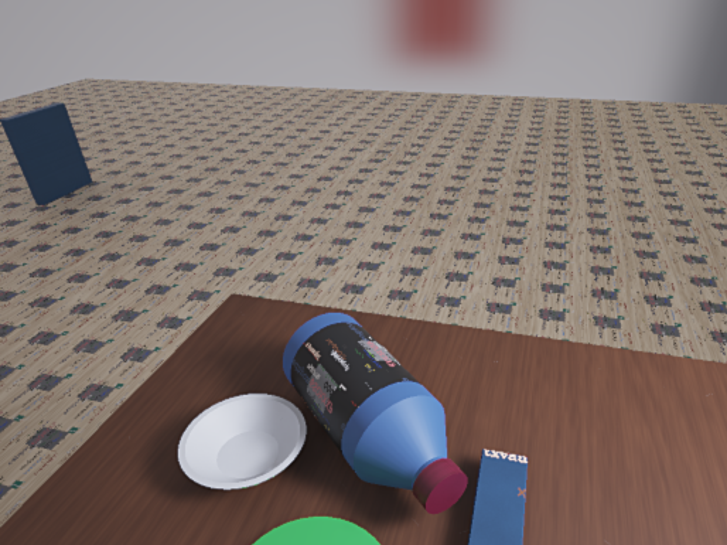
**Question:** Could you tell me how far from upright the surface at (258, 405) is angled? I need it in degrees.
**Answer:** about 41 degrees

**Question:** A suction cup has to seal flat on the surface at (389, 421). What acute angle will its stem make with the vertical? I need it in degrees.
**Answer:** about 40 degrees

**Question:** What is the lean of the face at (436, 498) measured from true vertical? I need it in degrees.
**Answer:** about 1 degree

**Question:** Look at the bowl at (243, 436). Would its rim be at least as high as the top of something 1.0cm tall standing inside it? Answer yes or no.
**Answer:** yes

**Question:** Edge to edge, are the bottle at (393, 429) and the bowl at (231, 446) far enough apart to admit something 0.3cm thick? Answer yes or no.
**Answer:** yes

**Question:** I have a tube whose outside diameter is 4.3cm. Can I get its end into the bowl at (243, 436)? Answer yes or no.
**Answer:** yes

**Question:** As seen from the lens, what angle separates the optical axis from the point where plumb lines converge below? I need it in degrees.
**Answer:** about 60 degrees

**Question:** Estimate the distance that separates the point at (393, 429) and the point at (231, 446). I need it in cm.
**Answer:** about 13.2cm

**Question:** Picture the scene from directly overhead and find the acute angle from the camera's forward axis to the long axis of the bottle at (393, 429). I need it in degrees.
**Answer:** about 28 degrees

